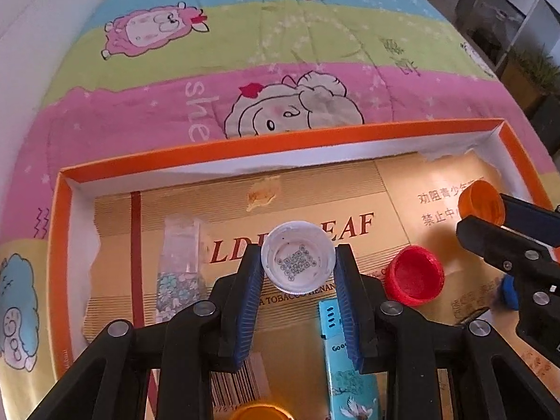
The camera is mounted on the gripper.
<question>Would a rightward swipe starting at the white cap located at (298, 256), as seen by the camera, head toward the red cap located at (415, 274)?</question>
<answer>Yes.</answer>
<question>Seen from the reverse side of a transparent slide of this photo, which side of the red cap located at (415, 274) is the white cap located at (298, 256) on: left or right?</question>
<answer>Right.</answer>
